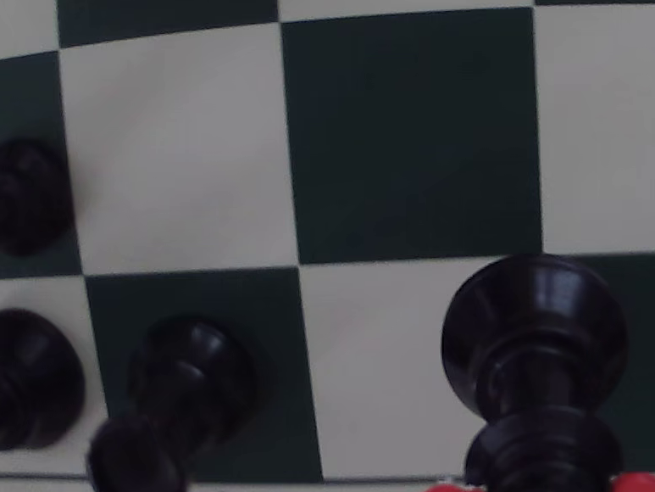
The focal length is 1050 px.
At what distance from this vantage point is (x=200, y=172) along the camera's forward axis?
0.505 ft

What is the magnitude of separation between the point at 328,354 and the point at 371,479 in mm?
22

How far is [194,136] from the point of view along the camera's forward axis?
0.15 metres

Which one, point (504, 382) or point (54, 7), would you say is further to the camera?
point (54, 7)

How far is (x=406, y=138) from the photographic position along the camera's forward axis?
0.485 feet

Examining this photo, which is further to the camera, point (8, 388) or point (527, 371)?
point (8, 388)

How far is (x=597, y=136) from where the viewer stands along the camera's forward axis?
14.3 centimetres

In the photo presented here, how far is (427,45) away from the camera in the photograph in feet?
0.47

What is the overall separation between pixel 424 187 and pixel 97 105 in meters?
0.05

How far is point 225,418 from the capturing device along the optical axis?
0.500ft

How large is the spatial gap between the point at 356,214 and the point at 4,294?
6.1 cm

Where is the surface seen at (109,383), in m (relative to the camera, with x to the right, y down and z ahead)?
(-0.036, 0.022, 0.166)

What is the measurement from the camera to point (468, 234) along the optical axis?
0.15 meters

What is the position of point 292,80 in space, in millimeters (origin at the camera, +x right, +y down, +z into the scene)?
(-5, -24, 148)

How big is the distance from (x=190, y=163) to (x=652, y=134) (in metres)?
0.07

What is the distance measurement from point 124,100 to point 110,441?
0.169ft

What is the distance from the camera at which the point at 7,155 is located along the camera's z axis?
155 mm

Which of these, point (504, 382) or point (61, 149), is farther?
point (61, 149)

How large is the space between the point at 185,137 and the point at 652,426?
8.3 centimetres

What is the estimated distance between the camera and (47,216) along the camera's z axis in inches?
6.11

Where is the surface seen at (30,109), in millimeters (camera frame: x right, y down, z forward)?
(-48, -22, 156)
